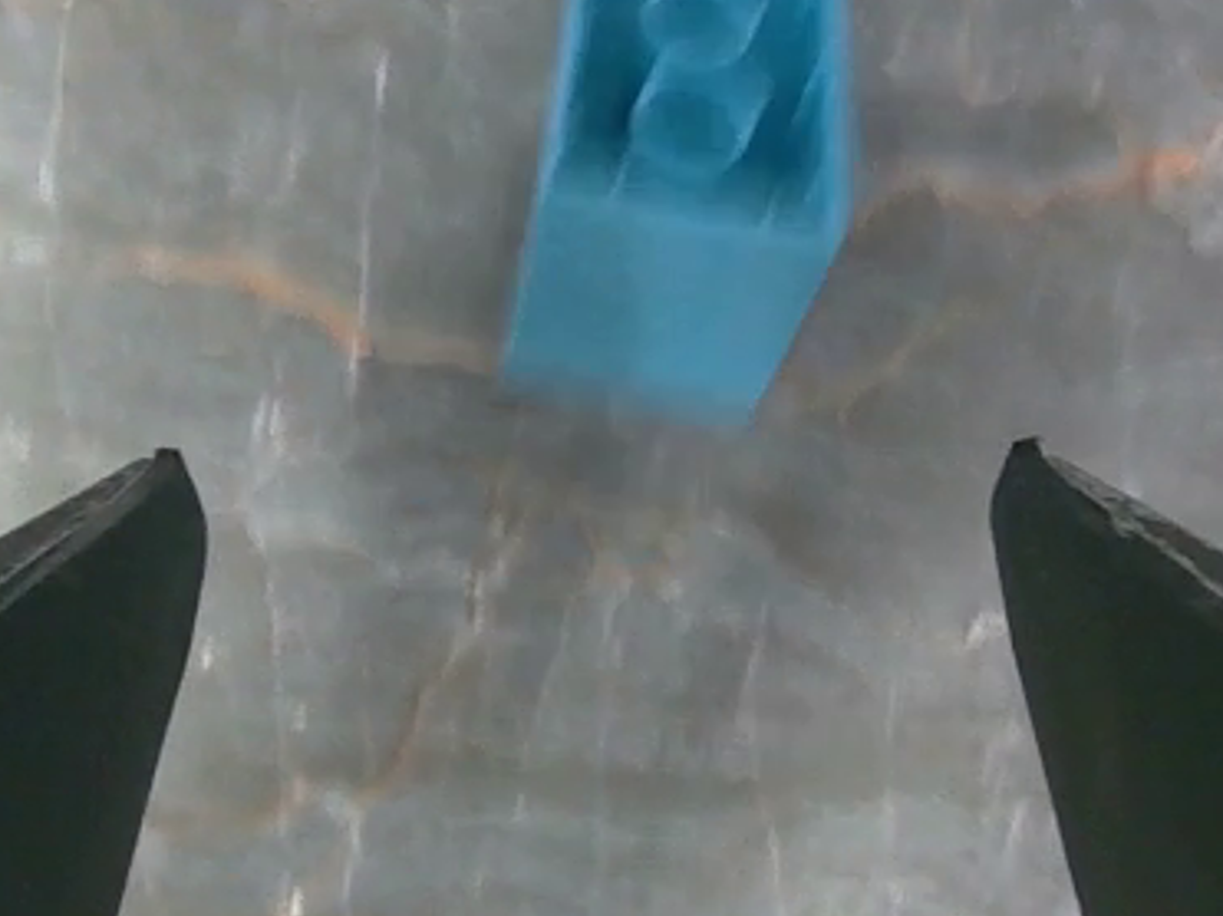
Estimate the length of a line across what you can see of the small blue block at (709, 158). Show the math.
Physical span ≈ 3.2 cm
Edge pixels: (549, 130), (851, 184)
Span in pixels = √((851 − 549)² + (184 − 130)²) = 307 px
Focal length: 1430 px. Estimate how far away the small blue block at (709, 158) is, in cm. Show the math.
Distance from the camera = focal length × physical span / span in pixels = 1430 × 3.2 / 307 = 14.9 cm
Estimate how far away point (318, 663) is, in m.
0.187
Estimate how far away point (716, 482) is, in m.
0.190
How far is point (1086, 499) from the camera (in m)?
0.127
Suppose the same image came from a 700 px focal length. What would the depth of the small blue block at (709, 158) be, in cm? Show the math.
Distance from the camera = focal length × physical span / span in pixels = 700 × 3.2 / 307 = 7.3 cm
